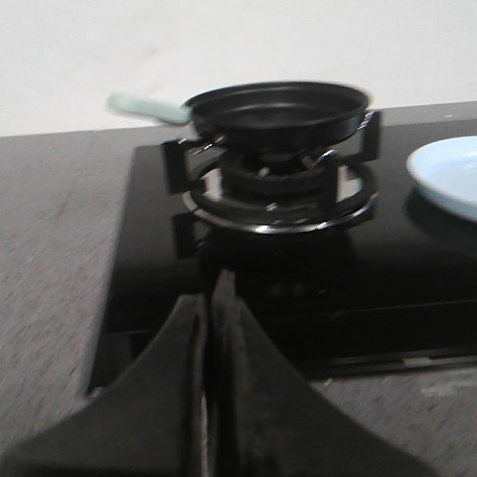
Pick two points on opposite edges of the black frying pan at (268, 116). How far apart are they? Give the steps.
True size ≈ 16.9 cm
Edges: (155, 116), (363, 116)
Apparent size = 363 - 155 = 208 px
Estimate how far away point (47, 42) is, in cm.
64.9
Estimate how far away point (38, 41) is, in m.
0.648
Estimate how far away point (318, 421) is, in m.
0.068
